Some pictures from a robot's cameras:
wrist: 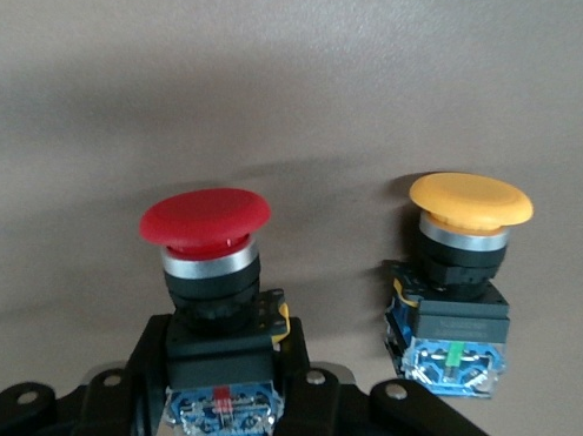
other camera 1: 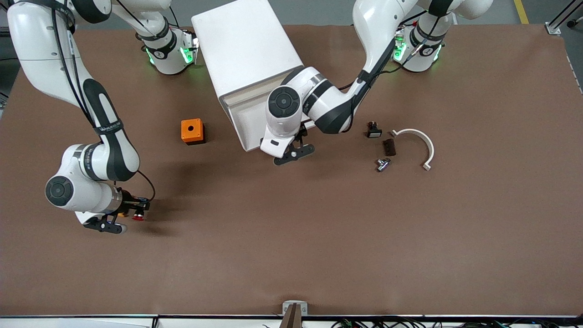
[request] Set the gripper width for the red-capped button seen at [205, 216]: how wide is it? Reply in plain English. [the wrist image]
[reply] I'd say 1.5 in.
